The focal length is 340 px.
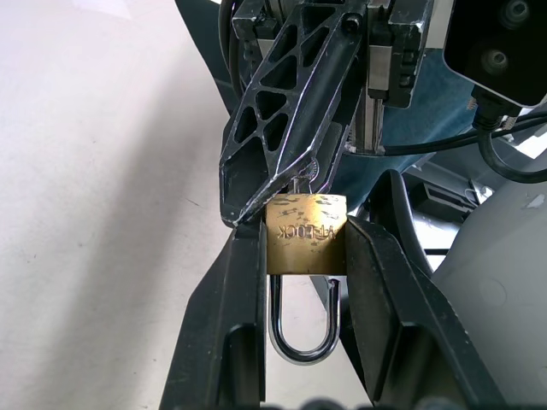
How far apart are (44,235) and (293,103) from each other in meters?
0.187

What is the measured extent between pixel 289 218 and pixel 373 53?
0.061 meters

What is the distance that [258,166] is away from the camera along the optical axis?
0.320 feet

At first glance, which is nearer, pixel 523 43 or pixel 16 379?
pixel 523 43

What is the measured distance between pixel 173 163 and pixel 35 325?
14.9cm

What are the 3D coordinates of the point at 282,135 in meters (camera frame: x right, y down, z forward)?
(0.003, -0.021, 0.097)

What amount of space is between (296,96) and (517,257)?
0.191 m

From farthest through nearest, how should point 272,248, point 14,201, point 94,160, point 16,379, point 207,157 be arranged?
point 207,157 → point 94,160 → point 14,201 → point 16,379 → point 272,248

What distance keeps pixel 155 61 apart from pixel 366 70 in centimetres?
29.8

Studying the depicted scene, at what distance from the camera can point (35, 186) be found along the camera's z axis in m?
0.216

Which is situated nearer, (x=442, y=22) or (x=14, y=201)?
(x=442, y=22)

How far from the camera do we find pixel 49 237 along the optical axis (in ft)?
0.661

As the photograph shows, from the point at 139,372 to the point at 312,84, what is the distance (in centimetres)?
17.7

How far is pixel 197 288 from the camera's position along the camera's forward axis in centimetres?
6.9

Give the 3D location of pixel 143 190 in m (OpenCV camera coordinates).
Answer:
(-0.098, -0.013, 0.251)

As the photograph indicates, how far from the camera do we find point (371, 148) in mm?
146

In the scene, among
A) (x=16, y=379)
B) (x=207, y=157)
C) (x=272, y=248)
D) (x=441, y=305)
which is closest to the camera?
(x=441, y=305)

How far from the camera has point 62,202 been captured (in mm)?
218

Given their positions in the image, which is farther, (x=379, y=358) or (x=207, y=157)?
(x=207, y=157)

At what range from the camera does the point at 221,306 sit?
6.3cm

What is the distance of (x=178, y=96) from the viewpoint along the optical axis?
32.8cm

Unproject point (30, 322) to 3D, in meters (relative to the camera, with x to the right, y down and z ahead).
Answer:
(-0.128, 0.060, 0.174)

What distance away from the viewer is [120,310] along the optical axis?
0.197 meters
